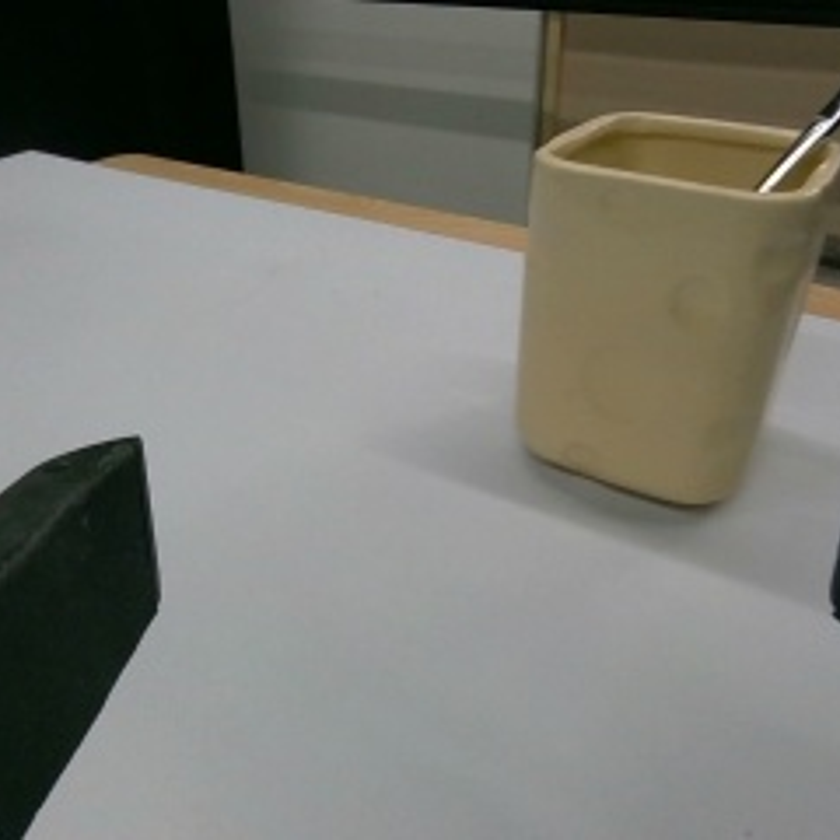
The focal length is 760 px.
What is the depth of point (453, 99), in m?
1.523
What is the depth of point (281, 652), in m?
0.204
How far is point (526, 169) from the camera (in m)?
1.519
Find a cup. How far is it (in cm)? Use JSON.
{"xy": [670, 264], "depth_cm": 20.9}
